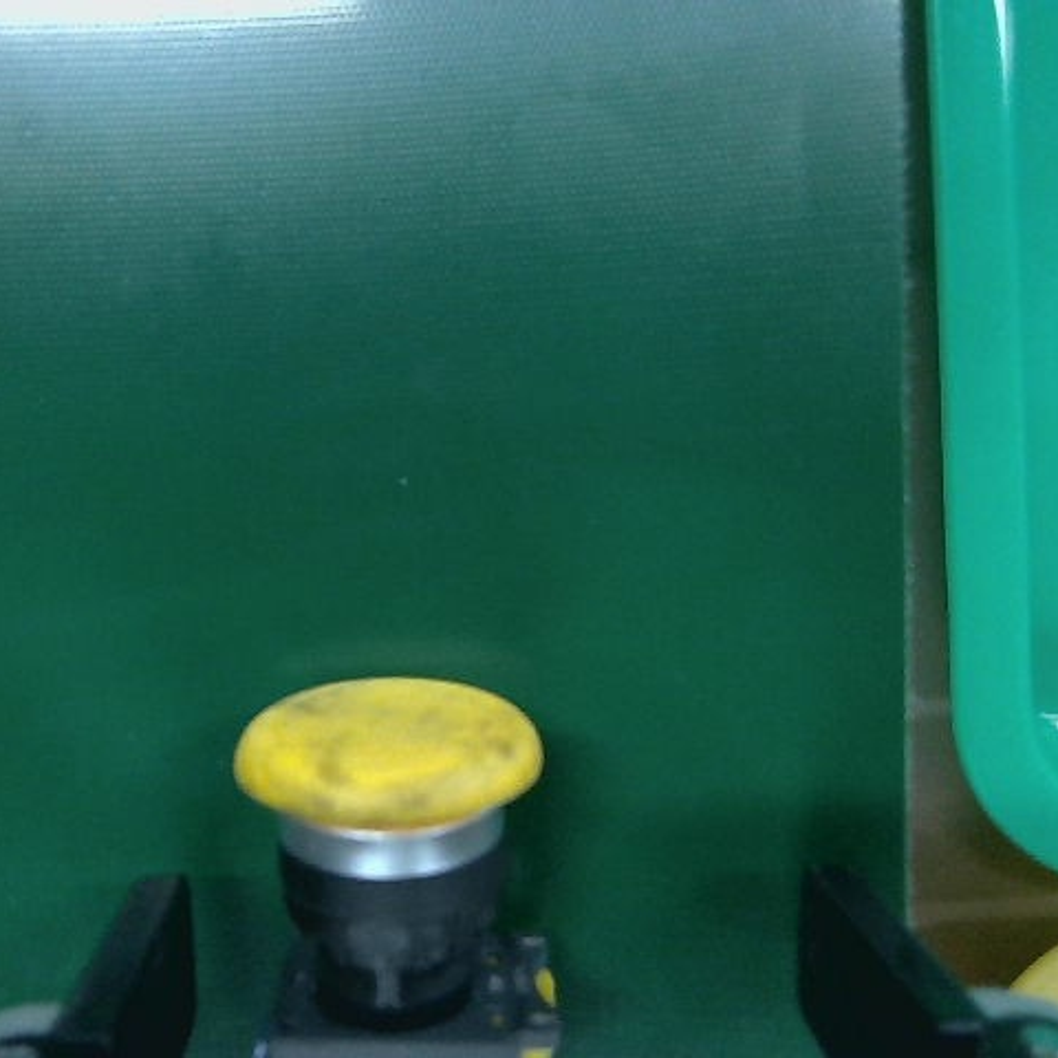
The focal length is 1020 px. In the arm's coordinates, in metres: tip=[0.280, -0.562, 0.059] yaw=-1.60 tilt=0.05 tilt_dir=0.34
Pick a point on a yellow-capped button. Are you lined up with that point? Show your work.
Yellow-capped button: pixel (393, 750)
Spot straight below the gripper: (492, 905)
Offset right in the image ~ -0.013 m
Offset up in the image ~ 0.034 m
Image right, in the arm's axes = (cos(yaw), sin(yaw)) = (cos(-1.60), sin(-1.60)) = (-0.029, -1.000)
Image up, in the arm's axes = (-sin(yaw), cos(yaw)) = (1.000, -0.029)
Move = offset right * image right + offset up * image up = -0.013 * (-0.029, -1.000) + 0.034 * (1.000, -0.029) = (0.034, 0.012) m
New position = tip + move = (0.280, -0.562) + (0.034, 0.012) = (0.314, -0.550) m
Length of the move = sqrt(0.034**2 + 0.012**2) = 0.036 m
Lined up (within 0.02 m)? 0.036 >= 0.02, so no
